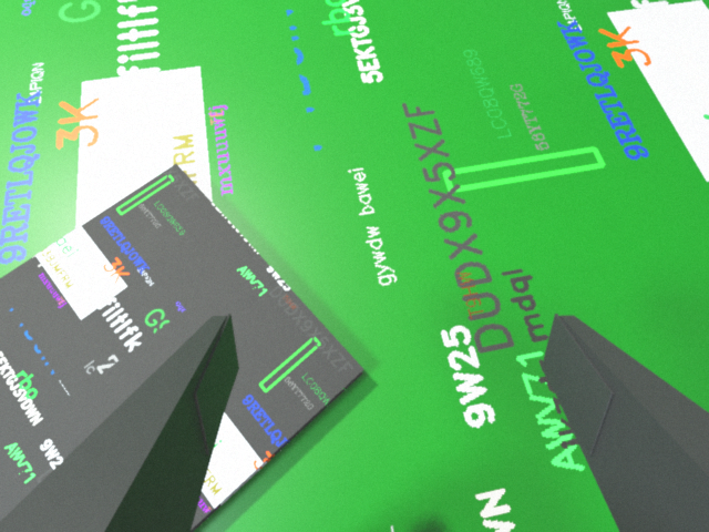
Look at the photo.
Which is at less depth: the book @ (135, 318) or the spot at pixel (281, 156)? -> The book @ (135, 318)
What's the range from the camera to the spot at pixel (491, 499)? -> Approximately 195 mm
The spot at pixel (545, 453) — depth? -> Approximately 202 mm
